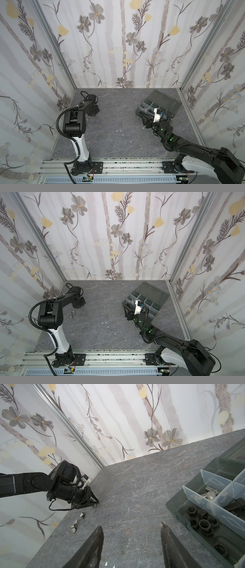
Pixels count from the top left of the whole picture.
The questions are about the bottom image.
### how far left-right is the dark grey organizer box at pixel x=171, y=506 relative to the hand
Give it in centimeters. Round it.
Right: 11cm.

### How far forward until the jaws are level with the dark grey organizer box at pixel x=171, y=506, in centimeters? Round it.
Around 15cm.

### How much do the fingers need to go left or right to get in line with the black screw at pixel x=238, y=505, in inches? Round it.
Right: 9in.

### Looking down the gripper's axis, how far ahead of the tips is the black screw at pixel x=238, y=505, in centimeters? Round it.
Around 10cm.

